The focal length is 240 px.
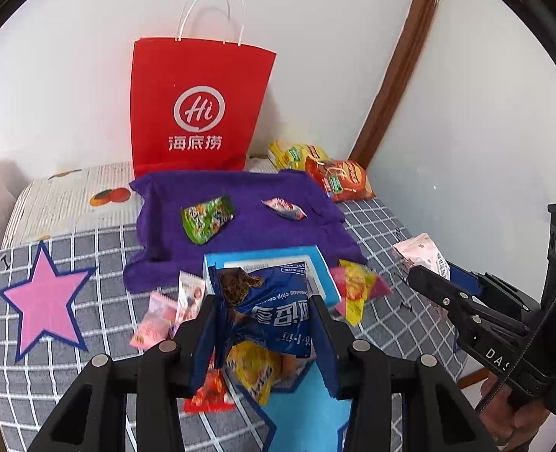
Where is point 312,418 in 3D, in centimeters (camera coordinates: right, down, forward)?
(4.4, 22.1, 20.3)

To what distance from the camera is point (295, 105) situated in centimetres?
55.9

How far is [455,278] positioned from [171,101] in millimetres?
419

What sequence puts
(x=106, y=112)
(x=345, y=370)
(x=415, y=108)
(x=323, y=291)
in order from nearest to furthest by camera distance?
(x=345, y=370), (x=323, y=291), (x=106, y=112), (x=415, y=108)

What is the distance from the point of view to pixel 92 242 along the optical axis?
27.1cm

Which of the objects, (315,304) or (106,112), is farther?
(106,112)

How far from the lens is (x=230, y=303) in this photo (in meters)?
0.105

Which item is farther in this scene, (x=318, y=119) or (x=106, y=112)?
(x=318, y=119)

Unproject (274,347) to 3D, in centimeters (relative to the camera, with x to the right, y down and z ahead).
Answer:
(-0.1, 5.8, 10.2)

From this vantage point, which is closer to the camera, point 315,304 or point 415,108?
point 315,304

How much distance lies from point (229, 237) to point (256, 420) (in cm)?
26.3

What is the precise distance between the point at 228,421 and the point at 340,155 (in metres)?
0.804

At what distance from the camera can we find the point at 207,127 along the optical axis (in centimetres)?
36.7

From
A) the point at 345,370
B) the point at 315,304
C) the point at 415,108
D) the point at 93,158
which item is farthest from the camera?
the point at 415,108

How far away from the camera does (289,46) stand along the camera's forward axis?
1.392ft

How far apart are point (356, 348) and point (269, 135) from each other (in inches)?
23.47

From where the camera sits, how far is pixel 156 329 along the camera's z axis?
8.40 inches

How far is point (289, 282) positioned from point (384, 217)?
0.537m

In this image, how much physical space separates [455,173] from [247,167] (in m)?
0.578

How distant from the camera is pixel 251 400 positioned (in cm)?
20.5

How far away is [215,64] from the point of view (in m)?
0.288

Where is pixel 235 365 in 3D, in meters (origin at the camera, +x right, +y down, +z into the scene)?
(-0.042, 0.142, 0.207)

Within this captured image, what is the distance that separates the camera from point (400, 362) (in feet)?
0.222
